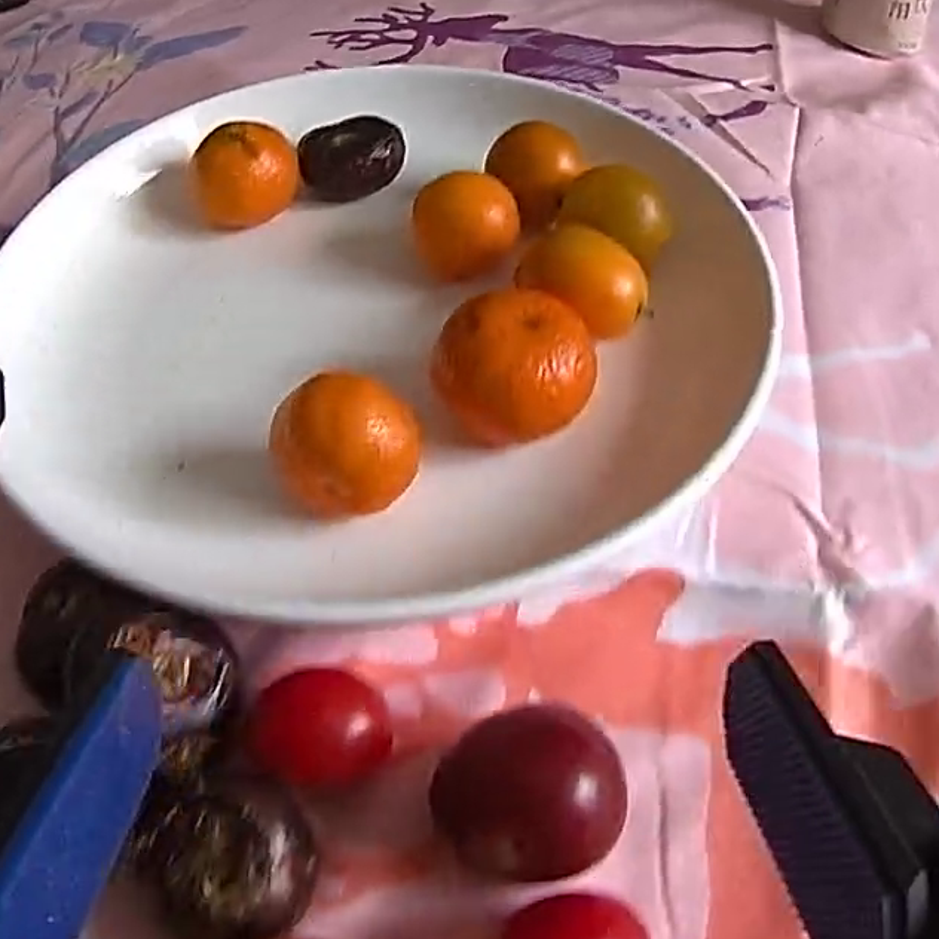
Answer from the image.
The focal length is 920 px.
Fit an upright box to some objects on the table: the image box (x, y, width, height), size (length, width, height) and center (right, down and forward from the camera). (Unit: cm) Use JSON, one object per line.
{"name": "red cherry tomato", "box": [244, 667, 150, 122], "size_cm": [3.1, 2.3, 2.3], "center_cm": [-3.2, 6.1, 19.8]}

